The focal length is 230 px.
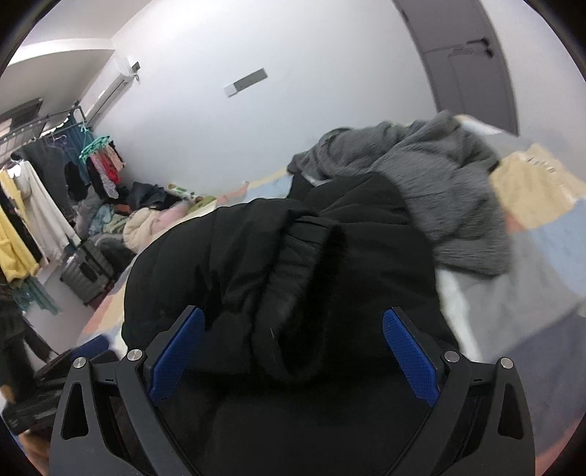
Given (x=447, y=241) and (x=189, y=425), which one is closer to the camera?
(x=189, y=425)

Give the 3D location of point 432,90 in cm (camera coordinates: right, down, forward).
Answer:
(111.7, -122.5, 120.4)

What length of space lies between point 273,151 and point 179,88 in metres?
0.953

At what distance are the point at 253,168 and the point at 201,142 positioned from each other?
1.590ft

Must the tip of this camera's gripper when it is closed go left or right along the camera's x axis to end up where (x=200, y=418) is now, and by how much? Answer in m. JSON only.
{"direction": "left", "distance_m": 0.095}

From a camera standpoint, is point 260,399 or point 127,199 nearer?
point 260,399

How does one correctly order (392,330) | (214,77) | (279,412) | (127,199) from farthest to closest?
(127,199)
(214,77)
(279,412)
(392,330)

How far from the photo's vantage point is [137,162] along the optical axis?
1611 mm

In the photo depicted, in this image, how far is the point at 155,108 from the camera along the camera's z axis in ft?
4.441

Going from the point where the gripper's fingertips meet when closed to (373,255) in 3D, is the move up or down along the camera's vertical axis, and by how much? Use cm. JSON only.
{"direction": "up", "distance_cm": 2.8}

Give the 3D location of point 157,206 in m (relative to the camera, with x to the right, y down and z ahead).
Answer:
(-1.125, -0.324, 1.629)

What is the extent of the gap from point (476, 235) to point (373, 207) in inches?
6.00

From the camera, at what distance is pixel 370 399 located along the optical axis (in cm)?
13.6

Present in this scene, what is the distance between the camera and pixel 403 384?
0.438 ft

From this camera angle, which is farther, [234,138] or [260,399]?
[234,138]

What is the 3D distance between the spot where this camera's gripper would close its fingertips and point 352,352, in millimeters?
69

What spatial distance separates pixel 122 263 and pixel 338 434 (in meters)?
1.991

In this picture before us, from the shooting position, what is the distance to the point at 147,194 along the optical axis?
1.615 meters

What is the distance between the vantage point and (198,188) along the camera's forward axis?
71.22 inches

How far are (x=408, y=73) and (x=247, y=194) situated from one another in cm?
157.2

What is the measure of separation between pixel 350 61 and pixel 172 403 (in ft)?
6.173

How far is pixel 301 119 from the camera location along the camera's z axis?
147.9 centimetres

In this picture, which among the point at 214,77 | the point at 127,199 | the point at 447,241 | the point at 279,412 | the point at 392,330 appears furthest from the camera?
the point at 127,199

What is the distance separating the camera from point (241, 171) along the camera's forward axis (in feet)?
5.675

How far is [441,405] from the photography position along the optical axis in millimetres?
43

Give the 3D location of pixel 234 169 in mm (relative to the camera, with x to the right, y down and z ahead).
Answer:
(-461, -613, 1714)

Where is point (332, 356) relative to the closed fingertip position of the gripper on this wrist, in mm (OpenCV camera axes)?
(30, 49, 27)
